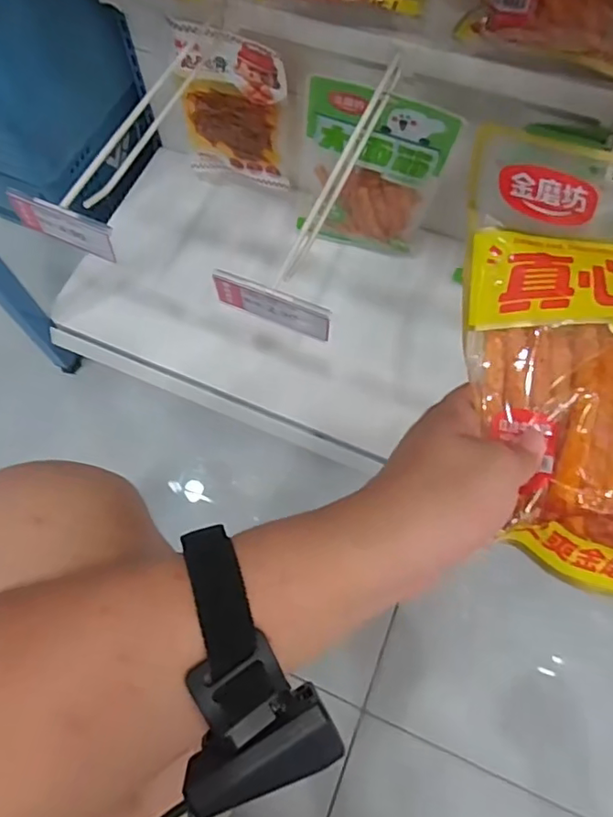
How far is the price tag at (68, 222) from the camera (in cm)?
49.5
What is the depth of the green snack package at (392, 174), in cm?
69.6
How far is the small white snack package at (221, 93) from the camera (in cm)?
72.3
